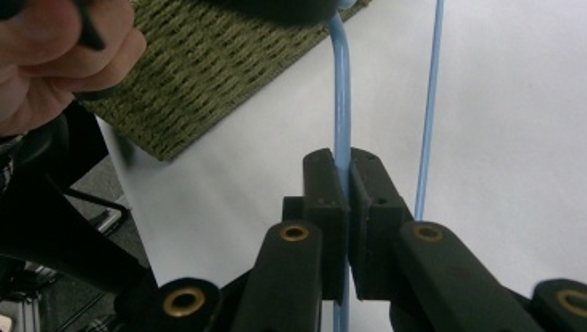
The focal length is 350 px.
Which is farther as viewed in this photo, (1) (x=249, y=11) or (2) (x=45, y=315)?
(2) (x=45, y=315)

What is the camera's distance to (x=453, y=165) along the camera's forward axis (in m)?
0.22

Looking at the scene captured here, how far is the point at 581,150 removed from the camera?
192mm

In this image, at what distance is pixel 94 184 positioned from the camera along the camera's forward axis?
132.2 cm

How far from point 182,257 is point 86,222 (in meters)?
0.22

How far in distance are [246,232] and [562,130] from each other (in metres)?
0.21

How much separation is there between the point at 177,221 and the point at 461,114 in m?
0.23

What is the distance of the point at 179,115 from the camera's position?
298 mm

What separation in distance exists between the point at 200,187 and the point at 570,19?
0.994 ft

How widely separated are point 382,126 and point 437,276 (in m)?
0.20

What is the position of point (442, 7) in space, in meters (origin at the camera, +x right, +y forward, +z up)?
(0.125, 0.283, 0.133)

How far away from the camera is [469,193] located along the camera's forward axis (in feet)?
0.68

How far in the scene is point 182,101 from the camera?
293 mm

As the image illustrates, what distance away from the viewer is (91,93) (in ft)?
0.49

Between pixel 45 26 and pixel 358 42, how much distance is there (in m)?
0.26

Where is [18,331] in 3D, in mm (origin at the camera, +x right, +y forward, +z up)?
(-924, 1199, -555)

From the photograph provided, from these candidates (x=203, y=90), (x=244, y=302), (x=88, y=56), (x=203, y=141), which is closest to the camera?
(x=244, y=302)

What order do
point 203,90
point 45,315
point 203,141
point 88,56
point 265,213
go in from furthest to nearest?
point 45,315
point 203,141
point 203,90
point 265,213
point 88,56

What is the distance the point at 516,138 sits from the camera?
21.0 centimetres

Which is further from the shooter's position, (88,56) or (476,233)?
(476,233)

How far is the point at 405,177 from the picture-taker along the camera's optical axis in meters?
0.23

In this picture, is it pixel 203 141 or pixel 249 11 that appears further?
pixel 203 141

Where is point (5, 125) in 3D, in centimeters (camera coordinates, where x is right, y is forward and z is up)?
(-11.4, 14.0, 1.6)
